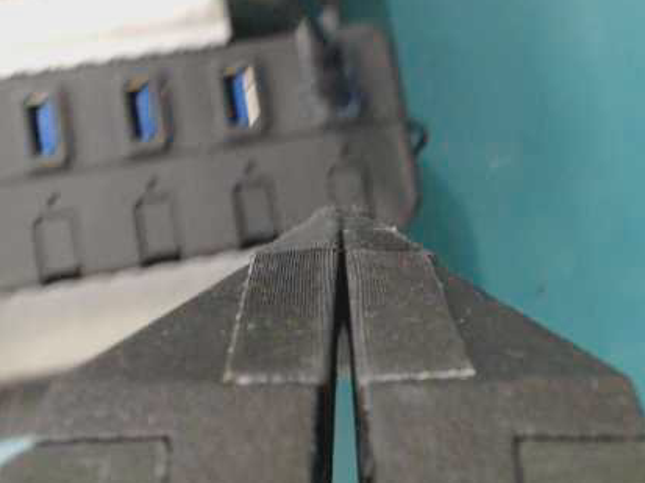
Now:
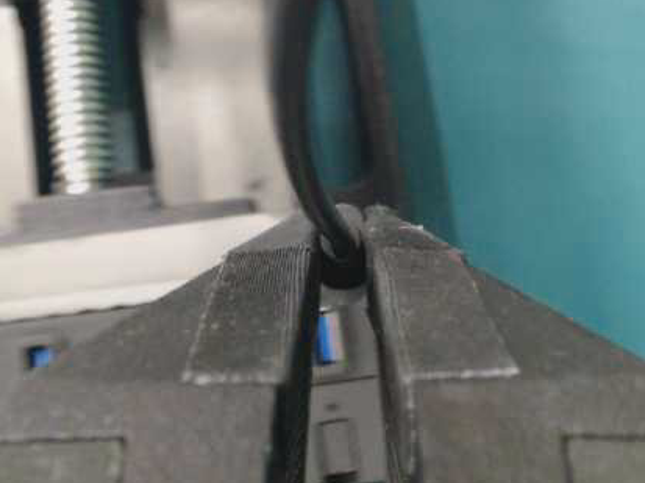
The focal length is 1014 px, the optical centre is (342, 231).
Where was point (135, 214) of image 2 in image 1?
out of view
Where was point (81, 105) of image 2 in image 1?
out of view
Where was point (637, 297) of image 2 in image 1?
[580, 83]
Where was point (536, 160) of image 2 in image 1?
out of view
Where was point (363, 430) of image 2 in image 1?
[285, 192]
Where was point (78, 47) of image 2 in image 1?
out of view
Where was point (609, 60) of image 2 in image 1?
out of view
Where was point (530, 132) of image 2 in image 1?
out of view
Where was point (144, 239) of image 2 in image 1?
[49, 5]
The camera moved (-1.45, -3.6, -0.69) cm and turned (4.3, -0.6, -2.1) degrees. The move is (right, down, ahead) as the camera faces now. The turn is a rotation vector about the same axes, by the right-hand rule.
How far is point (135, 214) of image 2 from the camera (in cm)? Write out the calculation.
Same point in image 1: out of view, so can't triangulate
Depth by eye ≈ 23.3 cm
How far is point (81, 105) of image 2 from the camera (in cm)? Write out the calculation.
Same point in image 1: out of view, so can't triangulate
Depth by eye ≈ 24.4 cm
